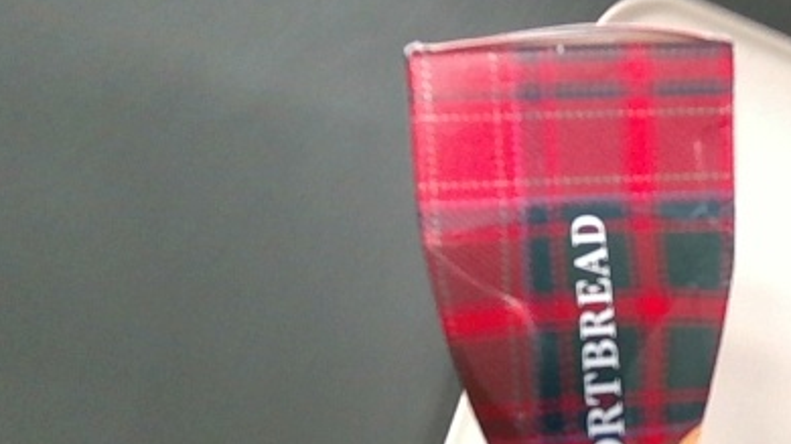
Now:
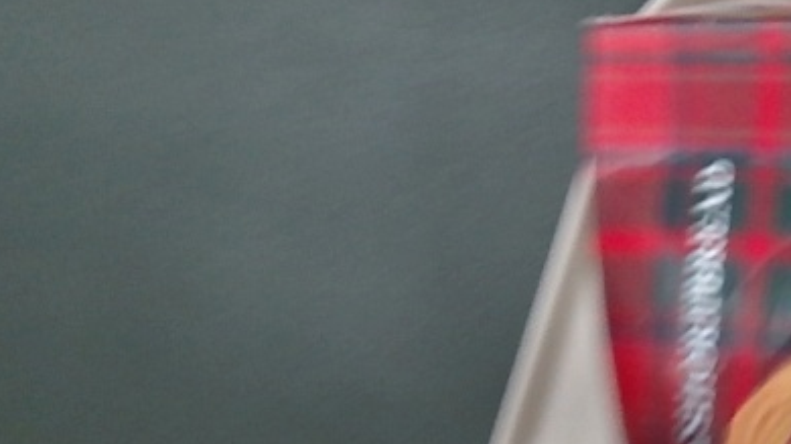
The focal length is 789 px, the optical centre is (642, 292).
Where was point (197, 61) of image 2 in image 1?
[297, 22]
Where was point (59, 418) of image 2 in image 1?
[190, 263]
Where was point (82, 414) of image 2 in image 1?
[207, 260]
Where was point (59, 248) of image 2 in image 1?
[193, 145]
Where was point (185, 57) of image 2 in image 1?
[288, 19]
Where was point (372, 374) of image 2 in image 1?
[414, 235]
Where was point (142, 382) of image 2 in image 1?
[252, 238]
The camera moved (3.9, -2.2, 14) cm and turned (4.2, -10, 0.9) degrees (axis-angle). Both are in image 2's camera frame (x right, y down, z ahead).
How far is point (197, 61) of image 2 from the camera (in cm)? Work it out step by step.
Same point in image 1: (297, 22)
Lens distortion: small
With the camera's turn undone = (297, 22) rotated by (-4.2, 10, -0.9) degrees = (453, 103)
Shift in x = 453 − 197 = 256 px
Pixels from centre = 453 − 642 = -189 px
Depth = (focal length × move right − pixels from centre × move ahead) / shift = (789 × 3.9 − (-189) × 14) / 256 = (3077.1 − (-2646)) / 256 = 5723.1 / 256 = 22.4 cm
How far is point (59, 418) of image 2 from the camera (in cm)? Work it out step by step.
Same point in image 1: (190, 263)
Lens distortion: small
With the camera's turn undone = (190, 263) rotated by (-4.2, 10, -0.9) degrees = (358, 327)
Shift in x = 358 − 59 = 299 px
Pixels from centre = 358 − 642 = -284 px
Depth = (focal length × move right − pixels from centre × move ahead) / shift = (789 × 3.9 − (-284) × 14) / 299 = (3077.1 − (-3976)) / 299 = 7053.1 / 299 = 23.6 cm
